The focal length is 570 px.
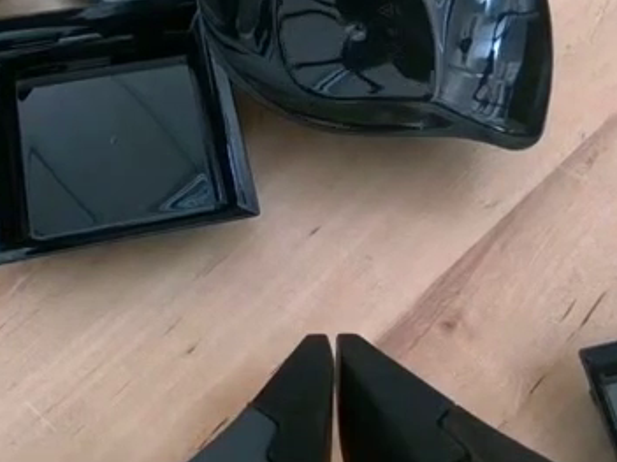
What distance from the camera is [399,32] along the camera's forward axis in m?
0.162

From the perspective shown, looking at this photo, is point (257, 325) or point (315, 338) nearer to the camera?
point (315, 338)

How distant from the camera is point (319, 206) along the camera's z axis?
146 mm

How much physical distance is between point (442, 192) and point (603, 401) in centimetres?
6.2

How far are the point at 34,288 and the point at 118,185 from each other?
3.2 cm

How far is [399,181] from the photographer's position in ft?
0.494

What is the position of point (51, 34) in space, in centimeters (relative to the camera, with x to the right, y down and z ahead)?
(-6.5, -5.0, 14.4)

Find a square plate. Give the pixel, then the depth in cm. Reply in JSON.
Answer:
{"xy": [106, 129], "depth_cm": 14.4}

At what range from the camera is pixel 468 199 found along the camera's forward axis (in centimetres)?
15.1

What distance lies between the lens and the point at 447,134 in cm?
13.7

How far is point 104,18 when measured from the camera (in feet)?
0.482

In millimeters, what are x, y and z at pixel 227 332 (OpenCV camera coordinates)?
(-19, 24, 133)

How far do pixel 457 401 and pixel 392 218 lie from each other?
47mm

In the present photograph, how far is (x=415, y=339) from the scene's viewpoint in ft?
0.448

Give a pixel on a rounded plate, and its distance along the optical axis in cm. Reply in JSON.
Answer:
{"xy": [377, 32], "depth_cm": 16.2}

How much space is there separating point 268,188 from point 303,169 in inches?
0.42

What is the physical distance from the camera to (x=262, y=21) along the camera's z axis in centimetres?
15.4

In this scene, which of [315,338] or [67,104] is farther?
[67,104]
